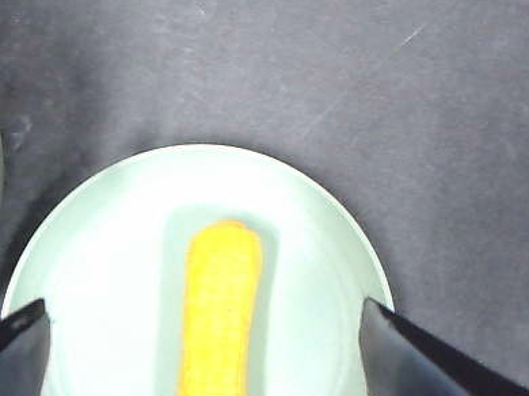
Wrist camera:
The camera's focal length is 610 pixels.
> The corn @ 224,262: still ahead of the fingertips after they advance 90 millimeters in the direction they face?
Yes
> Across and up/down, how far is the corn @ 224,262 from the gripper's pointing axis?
9 millimeters right; 67 millimeters down
